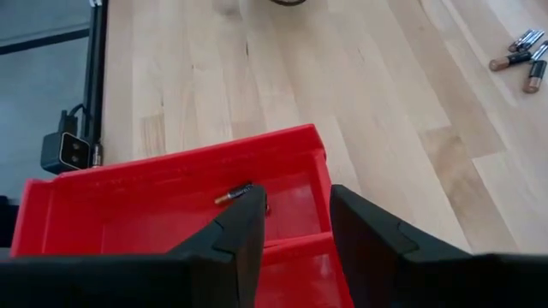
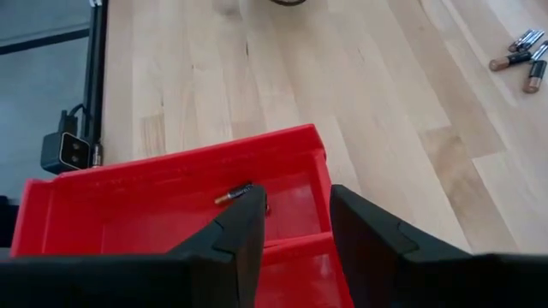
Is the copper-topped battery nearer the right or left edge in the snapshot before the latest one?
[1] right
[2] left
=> [1] right
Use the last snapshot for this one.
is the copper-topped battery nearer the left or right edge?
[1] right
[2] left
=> [1] right
